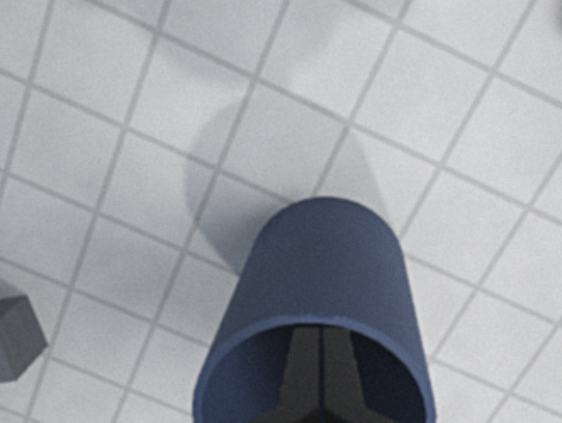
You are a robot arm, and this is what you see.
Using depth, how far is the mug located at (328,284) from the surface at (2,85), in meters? ~0.179 m.
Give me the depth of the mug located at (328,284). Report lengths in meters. ~0.174 m.
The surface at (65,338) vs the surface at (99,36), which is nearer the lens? The surface at (99,36).
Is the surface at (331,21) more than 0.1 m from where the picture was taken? Yes.
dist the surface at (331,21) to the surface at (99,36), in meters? ~0.099 m.
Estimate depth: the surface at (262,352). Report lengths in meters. ~0.244 m.
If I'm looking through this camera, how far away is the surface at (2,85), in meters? ~0.258 m.
